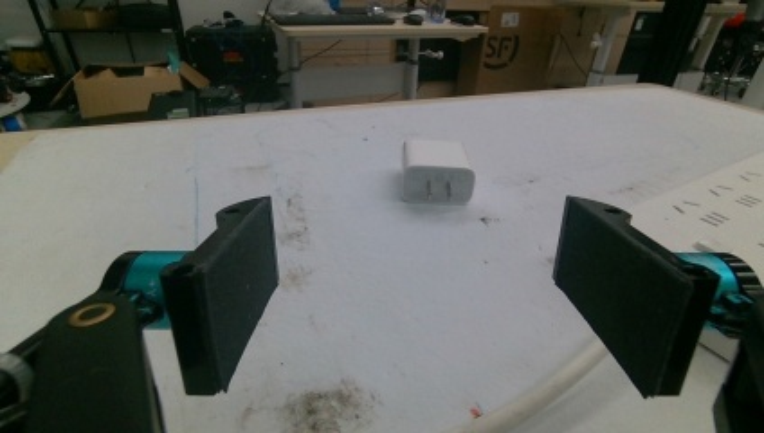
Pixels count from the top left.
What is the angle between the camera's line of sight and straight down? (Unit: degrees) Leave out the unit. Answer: 58
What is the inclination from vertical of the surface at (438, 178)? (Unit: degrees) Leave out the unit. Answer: 0
